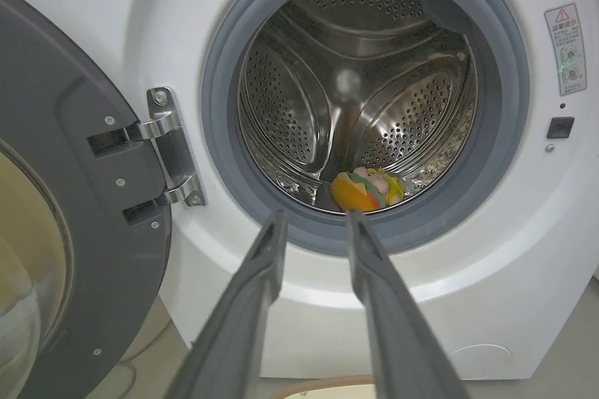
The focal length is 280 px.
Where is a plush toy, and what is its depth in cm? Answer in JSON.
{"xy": [367, 189], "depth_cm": 57.9}
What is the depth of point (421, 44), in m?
0.59
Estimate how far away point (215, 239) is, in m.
0.39
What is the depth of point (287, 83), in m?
0.66
